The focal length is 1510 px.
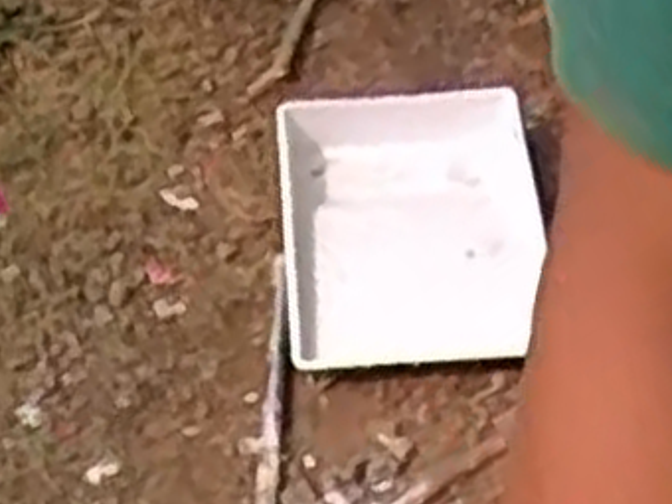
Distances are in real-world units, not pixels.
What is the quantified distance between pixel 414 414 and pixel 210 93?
547 mm

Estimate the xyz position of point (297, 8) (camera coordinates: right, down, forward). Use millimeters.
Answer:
(-51, -322, 1992)

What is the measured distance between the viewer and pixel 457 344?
1.642m

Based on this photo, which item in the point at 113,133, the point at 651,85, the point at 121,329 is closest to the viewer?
the point at 651,85

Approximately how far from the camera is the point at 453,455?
1577mm

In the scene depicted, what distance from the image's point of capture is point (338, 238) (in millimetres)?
1740

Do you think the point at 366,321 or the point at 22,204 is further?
the point at 22,204

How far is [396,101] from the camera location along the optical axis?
185.5 centimetres

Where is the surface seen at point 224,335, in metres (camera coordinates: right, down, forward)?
(-0.125, 0.093, 1.699)

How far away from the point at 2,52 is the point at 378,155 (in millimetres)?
562

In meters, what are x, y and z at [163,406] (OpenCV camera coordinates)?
(-0.188, 0.167, 1.644)

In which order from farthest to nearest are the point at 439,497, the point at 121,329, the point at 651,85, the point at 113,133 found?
1. the point at 113,133
2. the point at 121,329
3. the point at 439,497
4. the point at 651,85

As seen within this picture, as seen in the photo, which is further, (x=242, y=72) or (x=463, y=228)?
(x=242, y=72)

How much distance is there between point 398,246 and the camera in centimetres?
172.5

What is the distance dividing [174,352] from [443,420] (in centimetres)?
31.2

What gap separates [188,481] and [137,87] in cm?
58.9

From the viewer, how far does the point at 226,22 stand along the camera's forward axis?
6.565ft

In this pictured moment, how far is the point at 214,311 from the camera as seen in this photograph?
171.8 cm

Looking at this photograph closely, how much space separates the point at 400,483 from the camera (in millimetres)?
1560

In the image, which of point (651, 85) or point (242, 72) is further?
point (242, 72)

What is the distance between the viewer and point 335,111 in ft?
6.027

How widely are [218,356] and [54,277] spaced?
0.231 m

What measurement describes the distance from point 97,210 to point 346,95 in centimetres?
33.7
